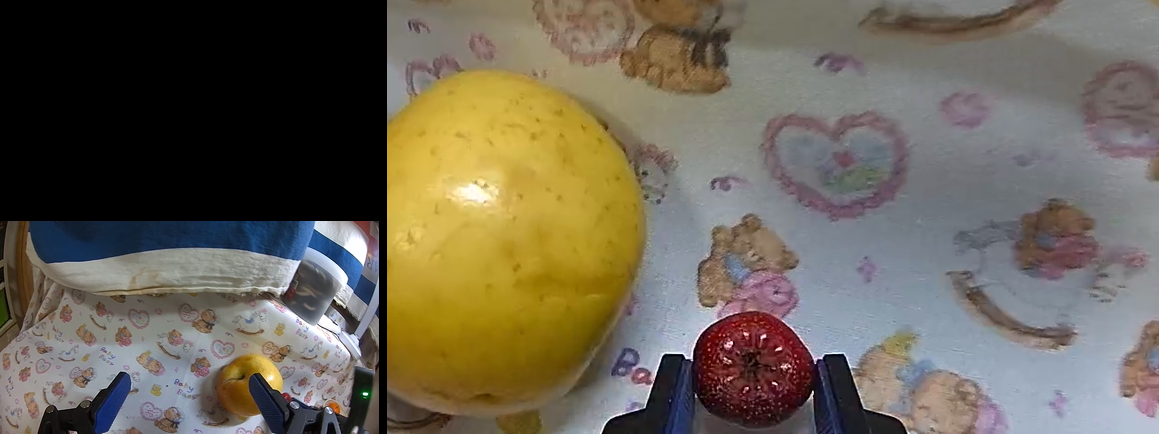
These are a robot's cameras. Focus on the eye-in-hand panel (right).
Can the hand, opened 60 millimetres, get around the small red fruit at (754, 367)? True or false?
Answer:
True.
